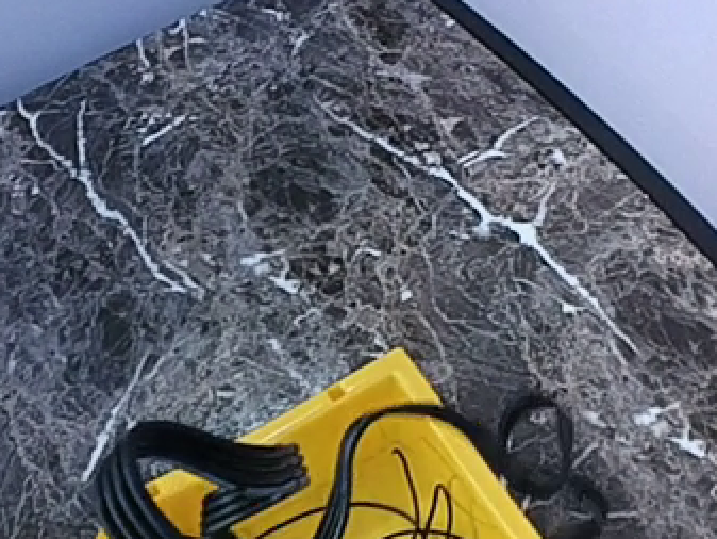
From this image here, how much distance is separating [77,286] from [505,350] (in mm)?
270

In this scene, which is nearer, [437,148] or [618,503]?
[618,503]

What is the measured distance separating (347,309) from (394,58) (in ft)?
0.735

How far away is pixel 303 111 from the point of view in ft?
1.707

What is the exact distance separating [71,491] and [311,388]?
0.477 feet

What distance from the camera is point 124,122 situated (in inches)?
21.08

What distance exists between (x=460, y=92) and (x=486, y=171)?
0.078 meters

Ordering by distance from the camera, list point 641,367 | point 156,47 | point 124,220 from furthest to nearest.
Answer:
point 156,47 → point 124,220 → point 641,367

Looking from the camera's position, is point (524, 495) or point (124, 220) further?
point (124, 220)

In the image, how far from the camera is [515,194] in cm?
45.6

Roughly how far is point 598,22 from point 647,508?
30.8 centimetres

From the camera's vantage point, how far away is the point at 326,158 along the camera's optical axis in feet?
1.615

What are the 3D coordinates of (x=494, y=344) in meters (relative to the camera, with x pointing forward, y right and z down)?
(0.400, 0.076, 0.041)

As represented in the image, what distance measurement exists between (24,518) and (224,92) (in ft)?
1.123

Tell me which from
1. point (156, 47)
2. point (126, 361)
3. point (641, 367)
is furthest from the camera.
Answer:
point (156, 47)

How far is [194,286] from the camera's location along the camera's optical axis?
440 millimetres

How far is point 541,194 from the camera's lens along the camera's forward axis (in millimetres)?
456

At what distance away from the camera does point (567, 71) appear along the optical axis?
0.521m

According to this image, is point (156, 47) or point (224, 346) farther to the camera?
point (156, 47)

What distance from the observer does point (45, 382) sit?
1.344 feet

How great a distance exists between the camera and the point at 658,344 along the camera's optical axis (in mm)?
389

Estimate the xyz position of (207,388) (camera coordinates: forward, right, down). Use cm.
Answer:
(40.0, -8.4, 6.7)

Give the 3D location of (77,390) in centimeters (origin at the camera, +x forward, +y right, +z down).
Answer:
(40.4, -16.4, 7.3)
